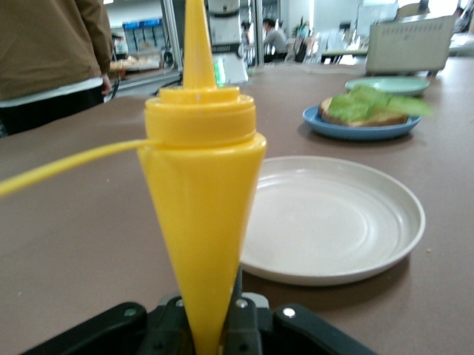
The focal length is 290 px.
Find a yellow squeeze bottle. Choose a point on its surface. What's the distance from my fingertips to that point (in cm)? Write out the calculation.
Where the fingertips would meet: at (219, 282), depth ≈ 16.4 cm
Yellow squeeze bottle: at (201, 168), depth ≈ 8.8 cm
Forward = object depth - fingertip depth = 8.8 - 16.4 = -7.6 cm
Right of the fingertips ≈ 0.0 cm
Down from the fingertips ≈ -6.3 cm
Total distance = sqrt(forward^2 + right^2 + down^2) = sqrt((-7.6)^2 + 0.0^2 + (-6.3)^2) = 9.9 cm
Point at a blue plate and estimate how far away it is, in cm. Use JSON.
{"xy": [335, 131], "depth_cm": 45.9}
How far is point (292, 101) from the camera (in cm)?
75.0
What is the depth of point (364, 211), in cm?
27.2
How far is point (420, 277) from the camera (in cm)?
20.3
